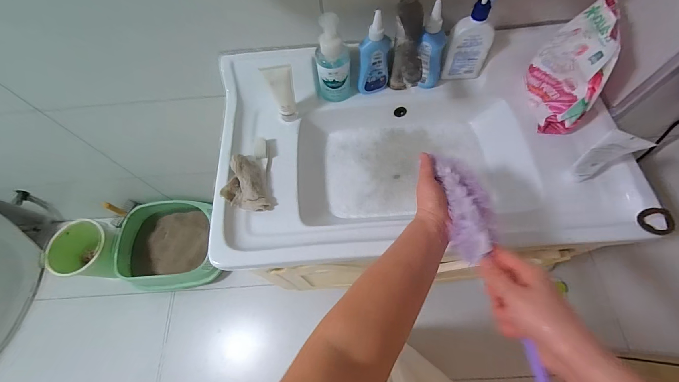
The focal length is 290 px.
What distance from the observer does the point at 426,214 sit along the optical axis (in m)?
0.390

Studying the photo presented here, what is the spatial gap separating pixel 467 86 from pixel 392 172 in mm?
265

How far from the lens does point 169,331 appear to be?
1.250 meters

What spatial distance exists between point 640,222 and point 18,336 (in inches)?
76.87

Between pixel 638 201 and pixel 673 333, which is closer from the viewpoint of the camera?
pixel 638 201

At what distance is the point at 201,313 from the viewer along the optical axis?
1.317 meters

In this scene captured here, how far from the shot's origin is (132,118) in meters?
1.098

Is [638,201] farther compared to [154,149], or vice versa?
[154,149]

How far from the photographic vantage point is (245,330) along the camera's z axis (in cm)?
142.3

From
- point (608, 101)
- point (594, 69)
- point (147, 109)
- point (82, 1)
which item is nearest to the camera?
point (594, 69)

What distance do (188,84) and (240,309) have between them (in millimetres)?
1064

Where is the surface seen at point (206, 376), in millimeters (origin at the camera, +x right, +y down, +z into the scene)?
(-601, 836, 1317)

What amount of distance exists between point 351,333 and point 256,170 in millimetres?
412

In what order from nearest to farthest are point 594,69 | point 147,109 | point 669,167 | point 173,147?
point 594,69
point 669,167
point 147,109
point 173,147

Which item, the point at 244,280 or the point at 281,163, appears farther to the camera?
the point at 244,280

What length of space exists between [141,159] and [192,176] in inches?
10.52

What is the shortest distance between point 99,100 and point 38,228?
73.6 centimetres

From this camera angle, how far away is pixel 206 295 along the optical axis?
1.308m

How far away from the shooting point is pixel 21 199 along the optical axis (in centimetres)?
117.3

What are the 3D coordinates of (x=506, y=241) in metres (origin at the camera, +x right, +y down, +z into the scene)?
(0.373, 0.112, 0.652)

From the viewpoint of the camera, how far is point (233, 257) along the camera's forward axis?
0.552m

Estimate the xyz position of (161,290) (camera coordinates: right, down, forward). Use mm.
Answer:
(-759, 424, 1250)

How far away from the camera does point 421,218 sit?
1.285ft
